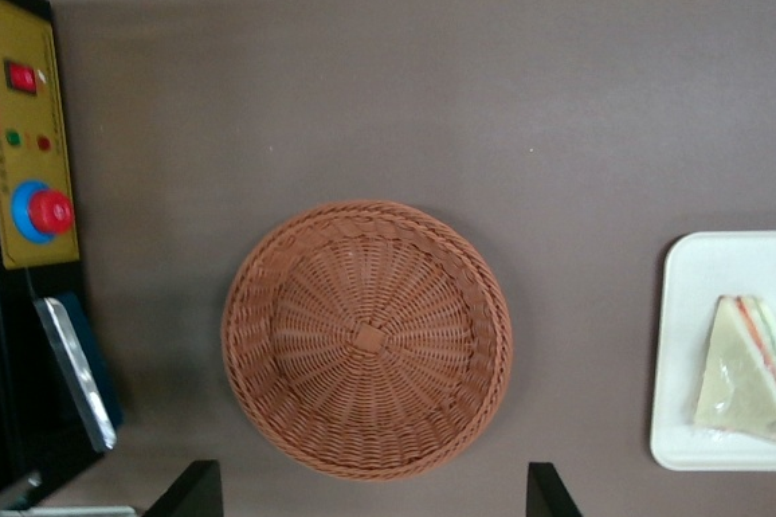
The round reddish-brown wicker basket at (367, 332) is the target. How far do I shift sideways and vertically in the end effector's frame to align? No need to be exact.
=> Move 0.04 m left and 0.05 m down.
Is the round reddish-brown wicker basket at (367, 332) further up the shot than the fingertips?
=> Yes.
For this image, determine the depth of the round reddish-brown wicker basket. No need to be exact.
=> It's about 0.56 m away.
